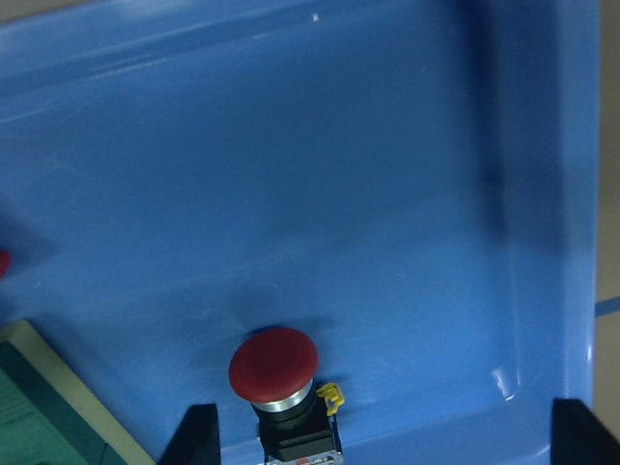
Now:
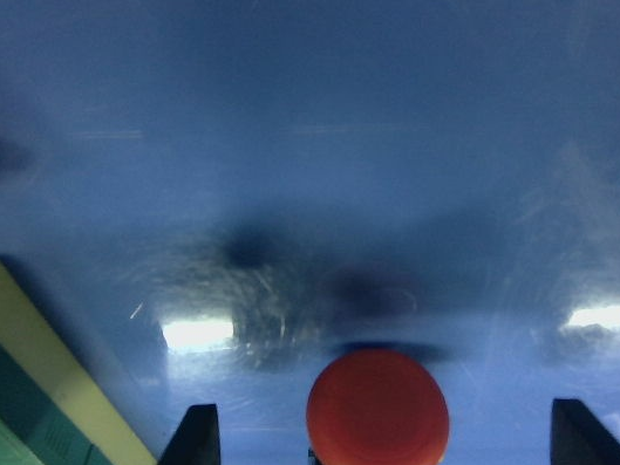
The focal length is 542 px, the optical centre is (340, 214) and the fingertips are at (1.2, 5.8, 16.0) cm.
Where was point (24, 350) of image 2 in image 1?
[50, 375]
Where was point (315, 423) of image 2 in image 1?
[233, 376]
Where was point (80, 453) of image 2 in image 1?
[98, 447]
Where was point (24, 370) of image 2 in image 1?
[52, 387]
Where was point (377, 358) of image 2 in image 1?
[267, 332]
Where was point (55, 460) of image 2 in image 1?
[82, 449]
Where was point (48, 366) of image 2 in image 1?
[67, 386]
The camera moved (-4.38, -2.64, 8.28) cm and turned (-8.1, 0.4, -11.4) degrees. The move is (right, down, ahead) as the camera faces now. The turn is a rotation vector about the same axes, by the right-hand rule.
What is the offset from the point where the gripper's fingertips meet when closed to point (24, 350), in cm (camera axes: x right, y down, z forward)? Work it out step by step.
Same point in image 1: (50, 375)
Lens distortion: small
Corrected for the turn = (50, 375) rotated by (8.1, -0.4, 11.4) degrees = (34, 237)
Disparity in y = 237 - 350 = -113 px
Pixels from centre = 237 - 214 = 23 px
Depth = (focal length * move down - pixels from centre * move ahead) / disparity = (542 * (-2.64) - 23 * 8.28) / (-113) = (-1430.88 - 190.44) / (-113) = -1621.32 / (-113) = 14.3 cm
Right of the camera = (x - centre x) * depth / focal length = (24 - 340) * 14.3 / 542 = -8.3 cm
Down from the camera = (y - centre y) * depth / focal length = (350 - 214) * 14.3 / 542 = 3.6 cm
Offset = (right, down, depth) - fingertips = (-8.3, 3.6, 14.3) - (1.2, 5.8, 16.0) = (-9.5, -2.2, -1.7) cm
Between the fingers? no
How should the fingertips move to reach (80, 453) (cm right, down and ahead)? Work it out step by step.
Same point in image 1: (98, 447)
Lens distortion: small
Corrected for the turn = (98, 447) rotated by (8.1, -0.4, 11.4) degrees = (71, 312)
Disparity in y = 312 - 453 = -141 px
Pixels from centre = 312 - 214 = 98 px
Depth = (focal length * move down - pixels from centre * move ahead) / disparity = (542 * (-2.64) - 98 * 8.28) / (-141) = (-1430.88 - 811.44) / (-141) = -2242.32 / (-141) = 15.9 cm
Right of the camera = (x - centre x) * depth / focal length = (80 - 340) * 15.9 / 542 = -7.6 cm
Down from the camera = (y - centre y) * depth / focal length = (453 - 214) * 15.9 / 542 = 7.0 cm
Offset = (right, down, depth) - fingertips = (-7.6, 7.0, 15.9) - (1.2, 5.8, 16.0) = (-8.8, 1.2, -0.1) cm
Between the fingers? no
